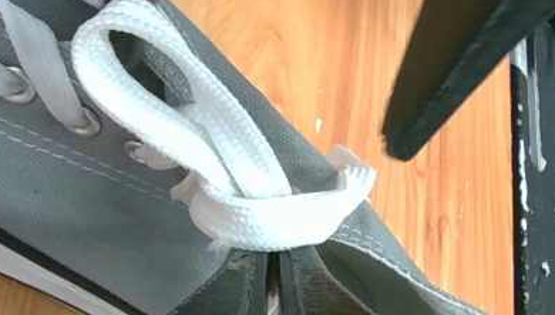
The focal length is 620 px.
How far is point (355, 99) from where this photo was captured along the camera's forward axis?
273 millimetres

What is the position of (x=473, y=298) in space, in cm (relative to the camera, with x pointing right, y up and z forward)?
(9.3, -6.7, 29.1)

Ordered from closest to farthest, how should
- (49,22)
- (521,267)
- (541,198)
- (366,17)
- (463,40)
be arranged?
(463,40), (49,22), (366,17), (521,267), (541,198)

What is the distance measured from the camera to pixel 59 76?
14.2 centimetres

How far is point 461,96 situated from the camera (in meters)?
0.126

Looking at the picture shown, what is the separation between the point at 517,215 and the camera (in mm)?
332

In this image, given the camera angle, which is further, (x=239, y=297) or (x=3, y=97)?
(x=3, y=97)

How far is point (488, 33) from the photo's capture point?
113mm

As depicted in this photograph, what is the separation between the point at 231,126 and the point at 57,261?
66mm

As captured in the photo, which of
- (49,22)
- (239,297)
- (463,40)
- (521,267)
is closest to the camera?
(239,297)

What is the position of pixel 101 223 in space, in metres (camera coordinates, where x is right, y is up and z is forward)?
(-0.045, -0.017, 0.157)

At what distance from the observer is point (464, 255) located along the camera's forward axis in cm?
29.4

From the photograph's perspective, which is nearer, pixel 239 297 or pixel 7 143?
pixel 239 297

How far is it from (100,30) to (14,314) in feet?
0.324

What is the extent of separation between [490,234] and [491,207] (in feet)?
0.049

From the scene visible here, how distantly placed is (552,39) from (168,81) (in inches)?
14.08

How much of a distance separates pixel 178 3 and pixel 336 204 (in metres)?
0.130

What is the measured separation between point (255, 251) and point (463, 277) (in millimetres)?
197

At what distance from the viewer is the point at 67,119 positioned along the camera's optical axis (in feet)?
0.484

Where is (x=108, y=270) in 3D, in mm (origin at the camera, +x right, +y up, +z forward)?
(-43, -29, 158)

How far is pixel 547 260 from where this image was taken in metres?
0.338

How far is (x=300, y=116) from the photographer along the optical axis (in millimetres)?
250
